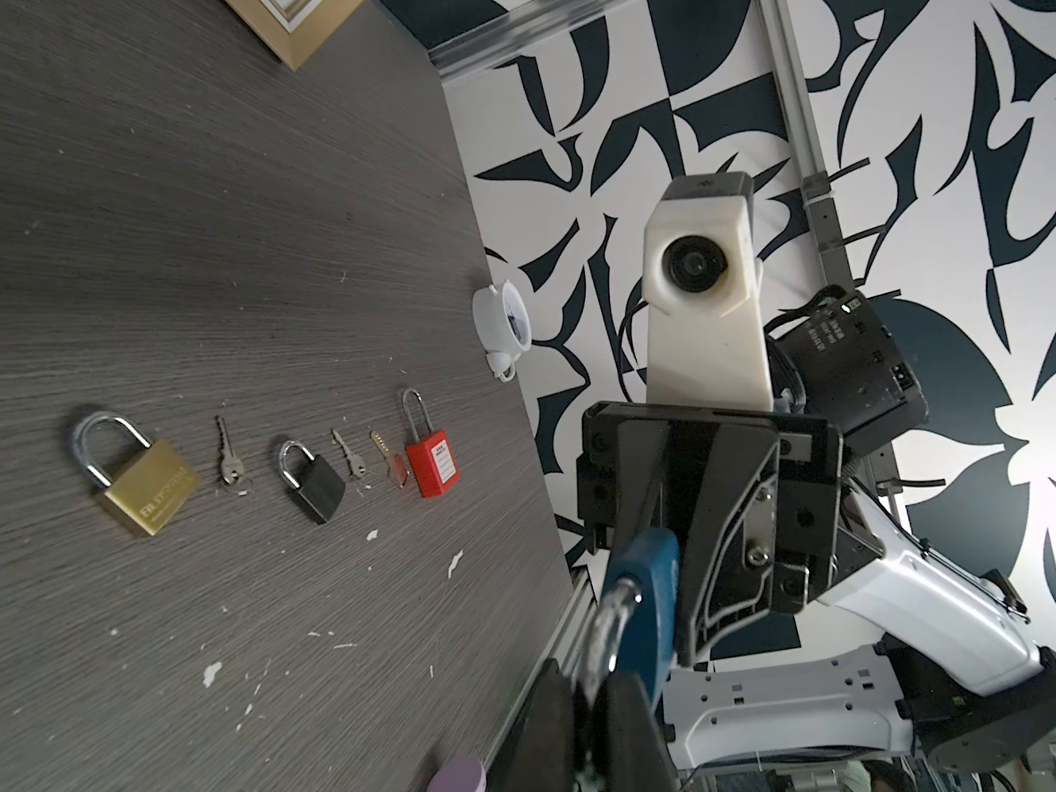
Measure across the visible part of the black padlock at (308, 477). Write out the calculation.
Physical span ≈ 5.0 cm
Edges: (278, 448), (338, 507)
Span in pixels = √((338 − 278)² + (507 − 448)²) = 84 px
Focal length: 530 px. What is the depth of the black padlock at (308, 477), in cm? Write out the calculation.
Depth = focal length × physical span / span in pixels = 530 × 5.0 / 84 = 31.5 cm
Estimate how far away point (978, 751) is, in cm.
38.0
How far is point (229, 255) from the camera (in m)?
0.321
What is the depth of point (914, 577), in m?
0.324
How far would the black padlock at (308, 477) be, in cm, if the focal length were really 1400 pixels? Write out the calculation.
Depth = focal length × physical span / span in pixels = 1400 × 5.0 / 84 = 83.3 cm
